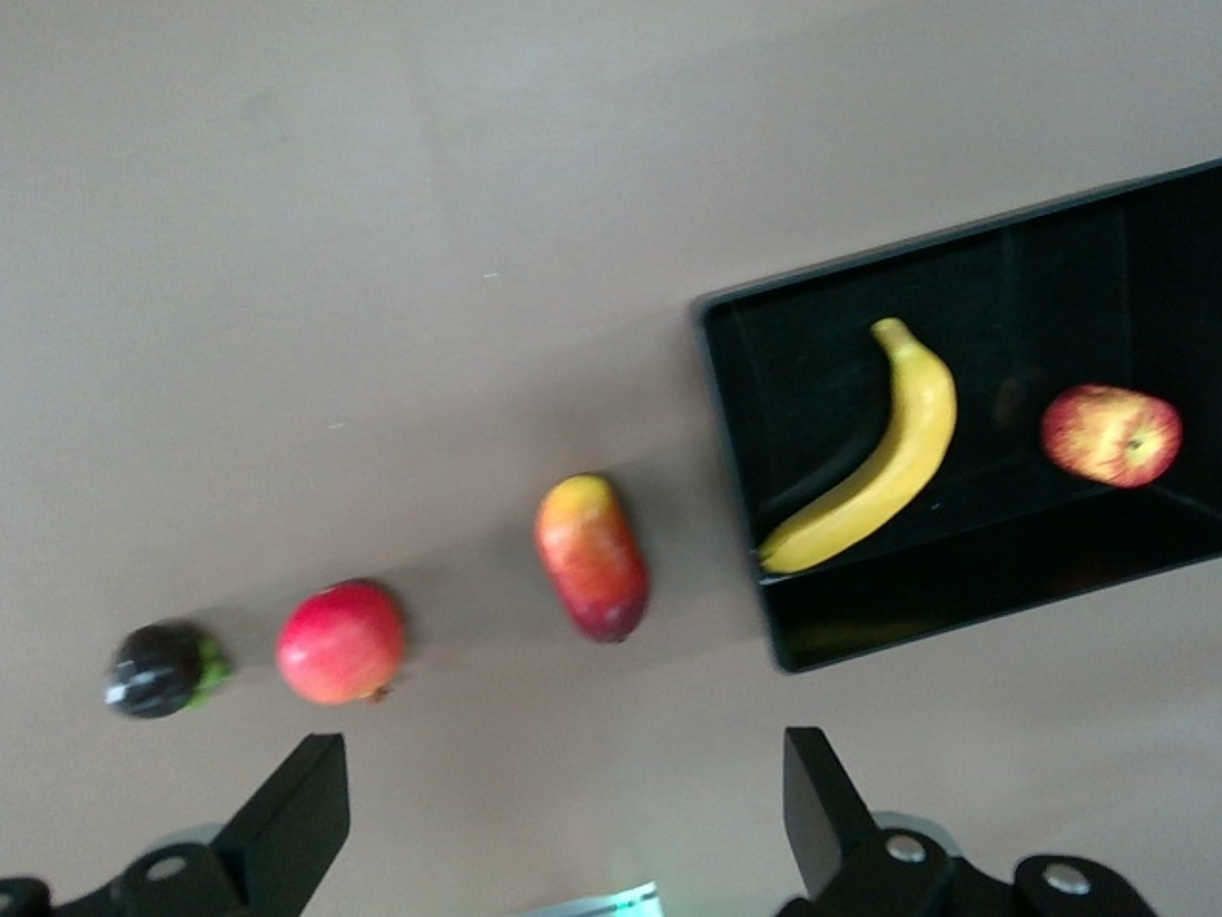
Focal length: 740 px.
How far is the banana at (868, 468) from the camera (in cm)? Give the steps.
Real size ~ 16.1 cm
Opposite edges: (820, 562), (929, 349)
Size in pixels = sqrt((929 - 820)**2 + (562 - 349)**2) = 239 px
Depth = focal length * real size / size in pixels = 740 * 16.1 / 239 = 49.8 cm
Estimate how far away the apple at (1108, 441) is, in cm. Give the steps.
Real size ~ 6.1 cm
Opposite edges: (1098, 481), (1123, 389)
Size in pixels = sqrt((1123 - 1098)**2 + (481 - 389)**2) = 95 px
Depth = focal length * real size / size in pixels = 740 * 6.1 / 95 = 47.5 cm
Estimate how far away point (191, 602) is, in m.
0.527
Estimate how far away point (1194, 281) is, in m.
0.454
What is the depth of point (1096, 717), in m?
0.620
